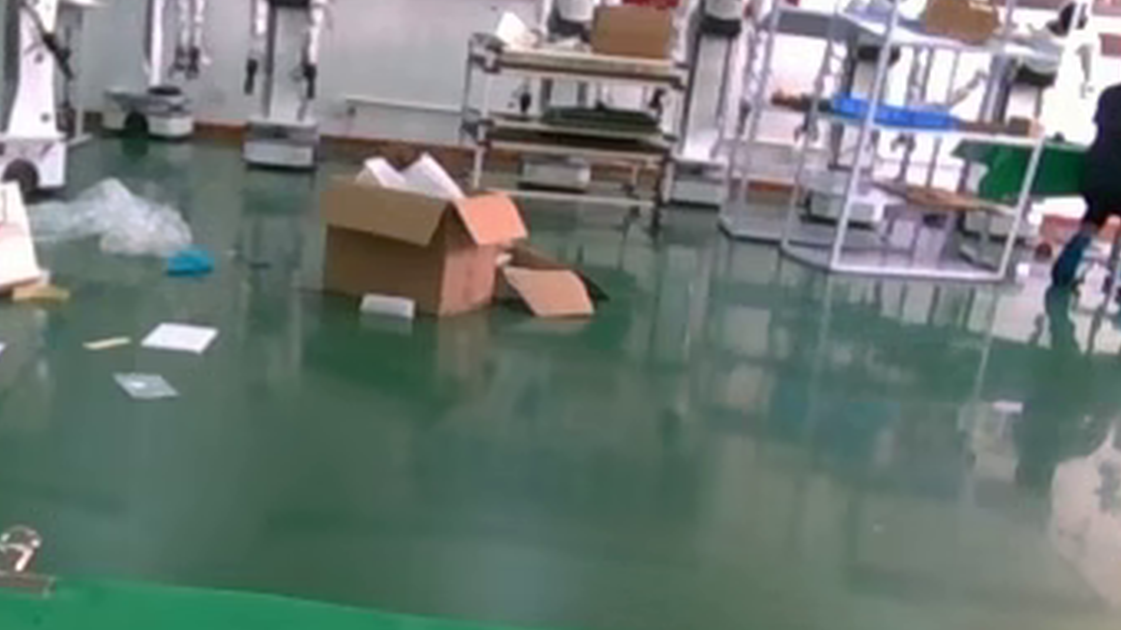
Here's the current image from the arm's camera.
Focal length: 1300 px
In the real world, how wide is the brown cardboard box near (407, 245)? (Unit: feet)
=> 1.2 ft
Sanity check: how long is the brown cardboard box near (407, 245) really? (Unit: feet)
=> 1.9 ft
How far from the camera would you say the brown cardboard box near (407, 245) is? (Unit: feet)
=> 13.9 ft
